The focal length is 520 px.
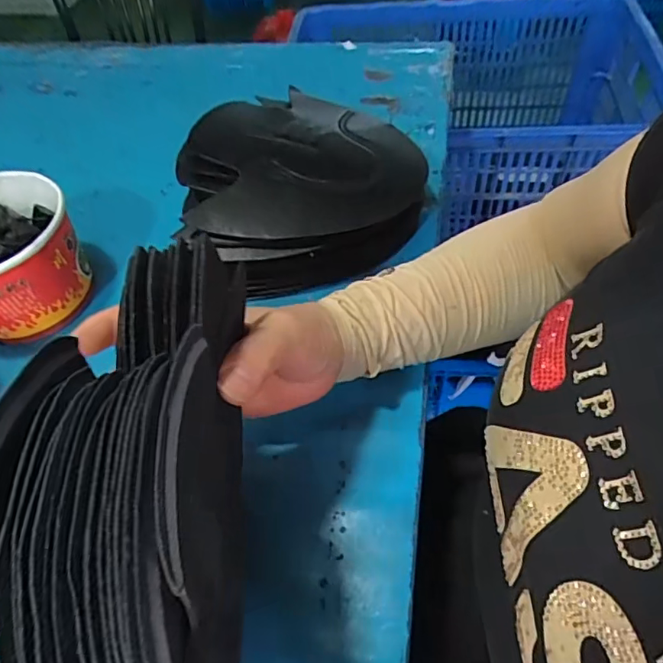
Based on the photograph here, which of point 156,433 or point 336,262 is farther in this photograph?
point 336,262

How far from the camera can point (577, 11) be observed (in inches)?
34.48

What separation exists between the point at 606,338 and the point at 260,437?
22.5 centimetres

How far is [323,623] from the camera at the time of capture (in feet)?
0.93

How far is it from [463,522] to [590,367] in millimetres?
222

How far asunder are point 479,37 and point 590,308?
0.86 m

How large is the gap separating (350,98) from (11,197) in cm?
36.8

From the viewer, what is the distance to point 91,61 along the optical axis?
69.3 centimetres

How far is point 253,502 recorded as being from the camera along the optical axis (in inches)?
12.83

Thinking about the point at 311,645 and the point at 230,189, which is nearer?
the point at 311,645

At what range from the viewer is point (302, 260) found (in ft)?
1.33

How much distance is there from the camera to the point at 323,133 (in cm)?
43.9

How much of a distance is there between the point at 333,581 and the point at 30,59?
0.78 metres

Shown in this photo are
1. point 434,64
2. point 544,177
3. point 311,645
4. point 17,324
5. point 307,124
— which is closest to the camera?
point 311,645

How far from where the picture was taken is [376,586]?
294 mm

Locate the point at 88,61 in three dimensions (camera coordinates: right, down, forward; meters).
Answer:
(-0.322, -0.358, 0.695)

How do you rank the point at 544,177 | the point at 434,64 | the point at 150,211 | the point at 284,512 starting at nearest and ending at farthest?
the point at 284,512 → the point at 150,211 → the point at 434,64 → the point at 544,177

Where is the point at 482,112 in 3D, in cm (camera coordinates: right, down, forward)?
(30.5, -44.2, 106.0)

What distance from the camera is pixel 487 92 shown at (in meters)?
1.02

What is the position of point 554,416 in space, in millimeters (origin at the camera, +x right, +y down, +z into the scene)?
(91, 35, 215)

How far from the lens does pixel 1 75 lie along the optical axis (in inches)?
27.14

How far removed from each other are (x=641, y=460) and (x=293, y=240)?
0.27 m

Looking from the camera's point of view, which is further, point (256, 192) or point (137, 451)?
point (256, 192)
